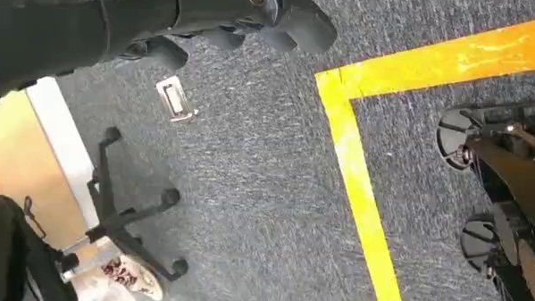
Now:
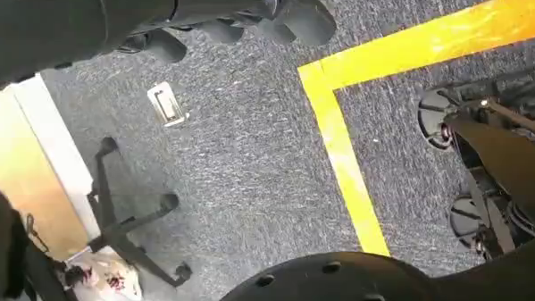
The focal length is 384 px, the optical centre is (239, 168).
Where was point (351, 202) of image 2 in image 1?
[358, 213]
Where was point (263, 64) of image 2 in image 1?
[279, 67]
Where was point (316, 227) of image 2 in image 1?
[320, 234]
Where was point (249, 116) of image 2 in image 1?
[260, 118]
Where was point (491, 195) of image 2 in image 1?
[525, 235]
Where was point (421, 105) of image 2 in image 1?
[441, 124]
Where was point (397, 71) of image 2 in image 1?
[419, 86]
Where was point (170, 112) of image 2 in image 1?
[178, 107]
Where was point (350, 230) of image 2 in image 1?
[355, 241]
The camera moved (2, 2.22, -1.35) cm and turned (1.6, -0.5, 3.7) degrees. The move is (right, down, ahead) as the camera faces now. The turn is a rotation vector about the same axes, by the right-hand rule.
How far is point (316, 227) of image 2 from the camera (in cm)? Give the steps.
Same point in image 1: (320, 234)
Lens distortion: small
Corrected for the turn = (320, 234) rotated by (-1.6, 0.5, -3.7) degrees = (328, 240)
Disparity in y = 240 - 227 = 13 px
Pixels from centre = 240 - 168 = 72 px
Depth = (focal length * move down - pixels from centre * move ahead) / disparity = (384 * 2.22 - 72 * (-1.35)) / 13 = (852.48 - (-97.2)) / 13 = 949.68 / 13 = 73.1 cm
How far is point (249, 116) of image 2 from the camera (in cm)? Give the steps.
Same point in image 1: (260, 118)
Lens distortion: small
Corrected for the turn = (260, 118) rotated by (-1.6, 0.5, -3.7) degrees = (260, 127)
Disparity in x = 260 - 249 = 11 px
Pixels from centre = 260 - 239 = 21 px
Depth = (focal length * move right - pixels from centre * move ahead) / disparity = (384 * 2 - 21 * (-1.35)) / 11 = (768 - (-28.35)) / 11 = 796.35 / 11 = 72.4 cm
